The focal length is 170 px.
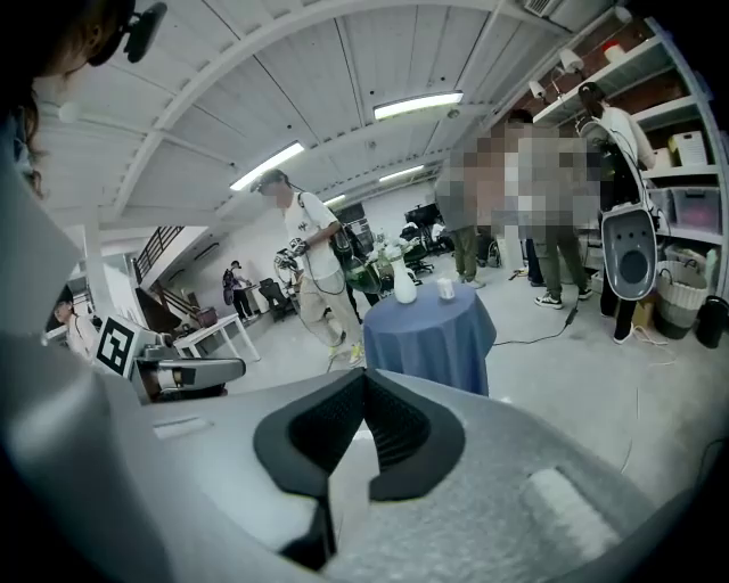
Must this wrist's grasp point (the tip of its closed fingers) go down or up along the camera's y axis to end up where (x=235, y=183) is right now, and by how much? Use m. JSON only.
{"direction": "up", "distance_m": 1.466}

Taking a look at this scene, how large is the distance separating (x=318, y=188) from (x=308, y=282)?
3.798 metres

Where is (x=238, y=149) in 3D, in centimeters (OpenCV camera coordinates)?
(-171.2, -184.9, 163.5)

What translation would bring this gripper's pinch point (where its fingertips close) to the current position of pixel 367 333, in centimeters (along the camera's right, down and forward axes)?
(1.3, 14.0, 59.9)

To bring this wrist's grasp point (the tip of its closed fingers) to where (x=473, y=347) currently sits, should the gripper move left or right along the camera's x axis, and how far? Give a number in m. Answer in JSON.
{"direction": "right", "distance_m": 0.394}

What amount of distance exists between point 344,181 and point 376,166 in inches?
36.82

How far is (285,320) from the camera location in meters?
3.748

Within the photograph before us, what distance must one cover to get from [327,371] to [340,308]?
0.693m

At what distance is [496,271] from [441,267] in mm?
1412

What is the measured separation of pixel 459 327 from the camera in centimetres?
51.2

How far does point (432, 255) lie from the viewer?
5208mm

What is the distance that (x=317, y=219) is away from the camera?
3.632ft

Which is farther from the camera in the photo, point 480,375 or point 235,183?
point 235,183

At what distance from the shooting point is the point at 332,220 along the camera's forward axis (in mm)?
1122

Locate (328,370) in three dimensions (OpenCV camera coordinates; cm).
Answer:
(-35.9, 81.1, 155.1)

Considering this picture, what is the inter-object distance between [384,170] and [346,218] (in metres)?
1.769

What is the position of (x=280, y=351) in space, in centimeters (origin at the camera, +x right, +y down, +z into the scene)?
(-124.3, 94.5, 229.1)

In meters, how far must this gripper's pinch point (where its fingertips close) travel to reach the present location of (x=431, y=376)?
0.604

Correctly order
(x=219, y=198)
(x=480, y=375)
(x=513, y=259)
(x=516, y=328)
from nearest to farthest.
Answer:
1. (x=480, y=375)
2. (x=516, y=328)
3. (x=513, y=259)
4. (x=219, y=198)

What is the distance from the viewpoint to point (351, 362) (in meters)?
1.545

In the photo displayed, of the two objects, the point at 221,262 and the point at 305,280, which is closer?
the point at 305,280

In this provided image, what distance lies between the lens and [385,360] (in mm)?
614

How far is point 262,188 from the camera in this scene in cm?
104.2

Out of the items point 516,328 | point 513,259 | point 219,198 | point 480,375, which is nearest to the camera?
point 480,375

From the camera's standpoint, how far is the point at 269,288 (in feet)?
11.899

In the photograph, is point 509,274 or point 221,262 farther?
point 221,262

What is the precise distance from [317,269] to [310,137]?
2335 mm
